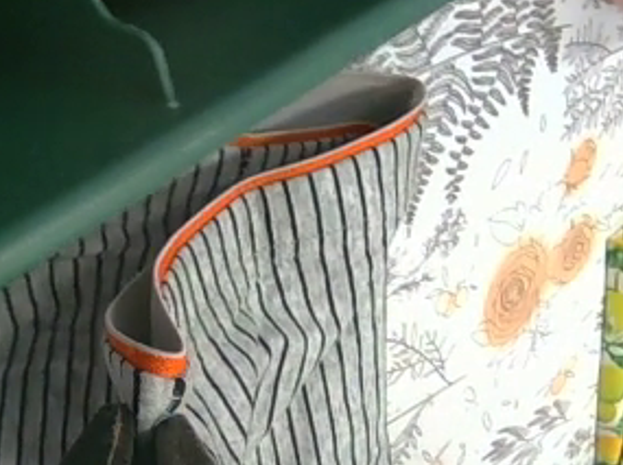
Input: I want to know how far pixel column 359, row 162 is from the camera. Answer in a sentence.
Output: From the viewpoint of this photo, pixel column 359, row 162 is 205 mm away.
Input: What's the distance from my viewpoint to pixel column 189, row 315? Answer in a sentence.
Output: Along the camera's viewing axis, pixel column 189, row 315 is 182 mm out.
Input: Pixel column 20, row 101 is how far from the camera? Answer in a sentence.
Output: Along the camera's viewing axis, pixel column 20, row 101 is 118 mm out.
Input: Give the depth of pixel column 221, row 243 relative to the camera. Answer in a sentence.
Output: From the lens, pixel column 221, row 243 is about 183 mm away.
